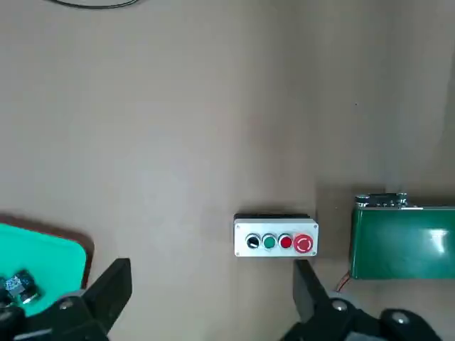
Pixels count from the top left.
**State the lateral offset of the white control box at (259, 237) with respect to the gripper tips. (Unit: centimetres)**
right: 6.4 centimetres

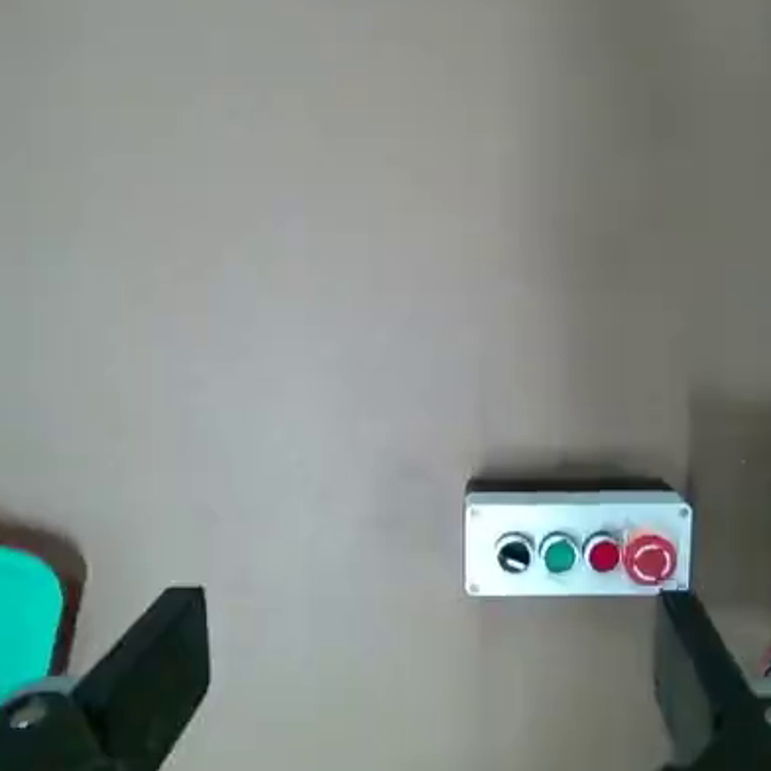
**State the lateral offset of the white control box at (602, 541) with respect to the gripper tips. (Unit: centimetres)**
right: 9.4 centimetres

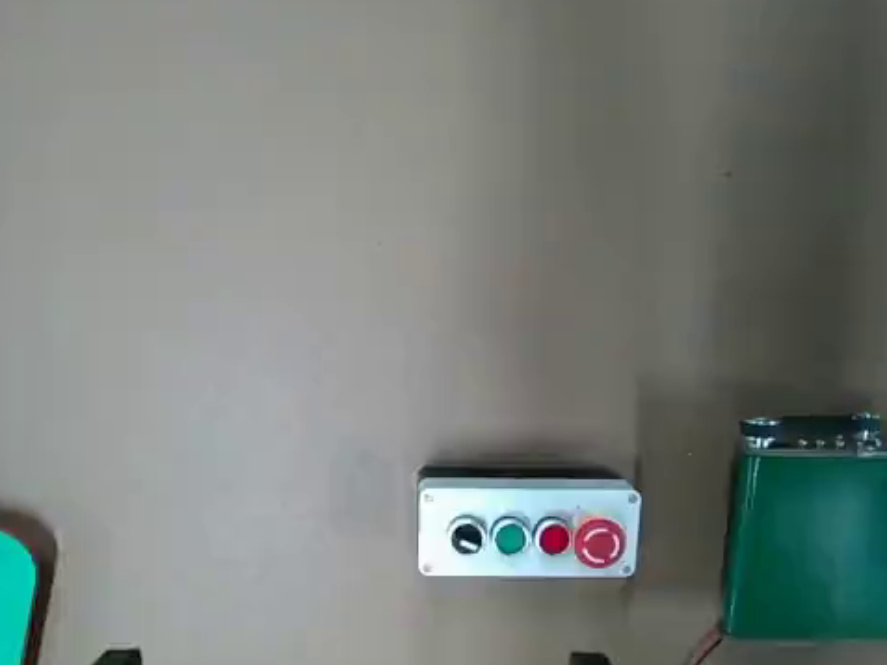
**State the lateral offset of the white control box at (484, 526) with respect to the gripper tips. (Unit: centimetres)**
right: 6.7 centimetres

